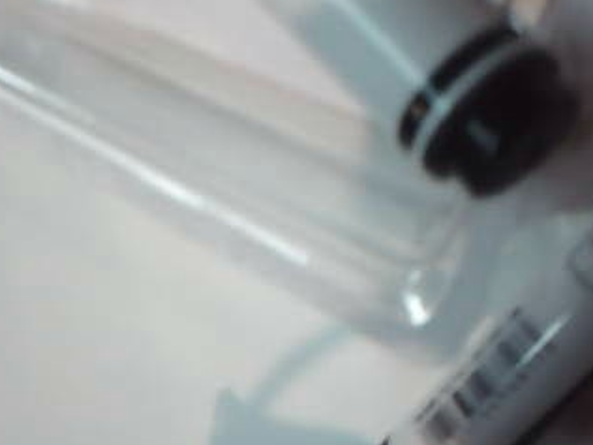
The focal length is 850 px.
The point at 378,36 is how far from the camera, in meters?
0.080 m
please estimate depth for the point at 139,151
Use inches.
6.1 in
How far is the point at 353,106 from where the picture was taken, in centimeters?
13.1 cm
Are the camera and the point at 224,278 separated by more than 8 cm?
Yes
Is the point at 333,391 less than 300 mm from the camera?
Yes
